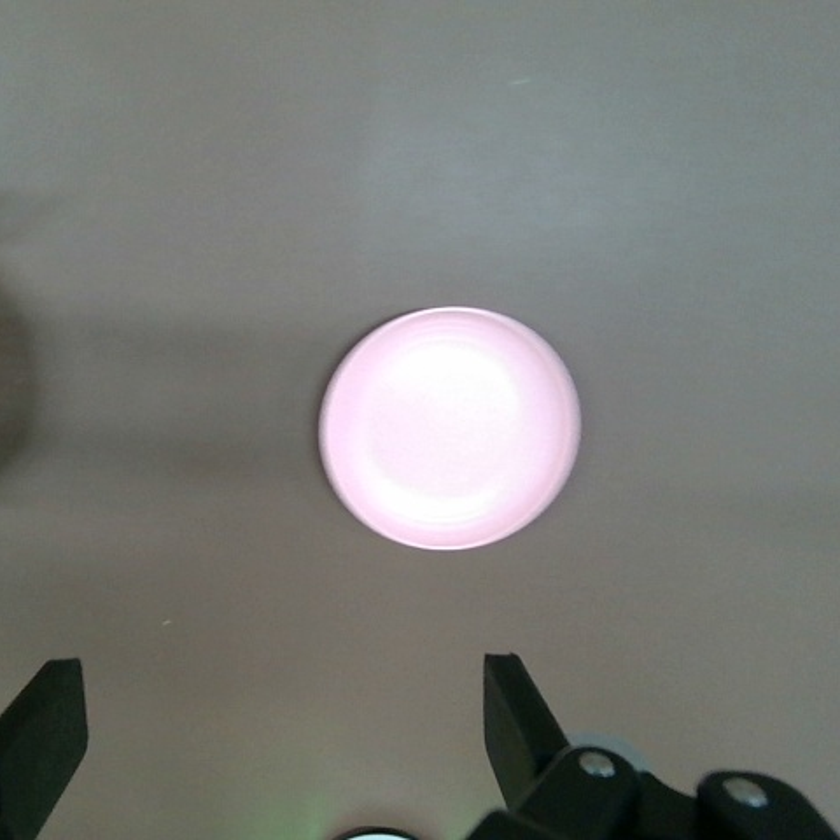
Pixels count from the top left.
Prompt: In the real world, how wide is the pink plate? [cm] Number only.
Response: 20.0

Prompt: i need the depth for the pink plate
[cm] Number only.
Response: 54.8

